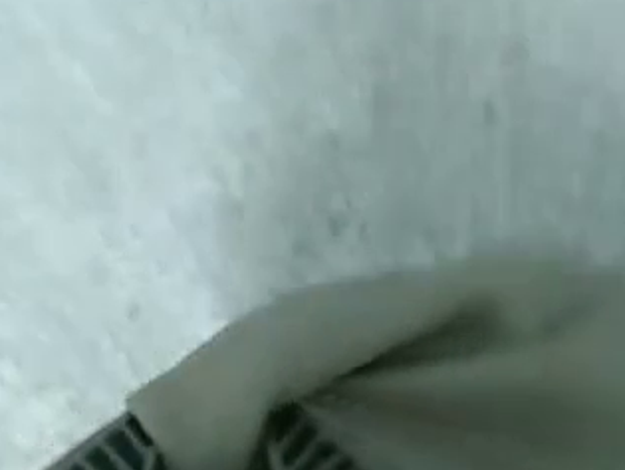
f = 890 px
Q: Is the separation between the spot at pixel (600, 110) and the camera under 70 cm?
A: yep
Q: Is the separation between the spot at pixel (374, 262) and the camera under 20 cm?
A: nope
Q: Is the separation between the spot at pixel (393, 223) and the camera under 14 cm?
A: nope
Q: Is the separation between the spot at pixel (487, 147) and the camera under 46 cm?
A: yep
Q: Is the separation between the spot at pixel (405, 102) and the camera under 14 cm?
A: nope
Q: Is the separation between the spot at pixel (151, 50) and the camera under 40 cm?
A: yep
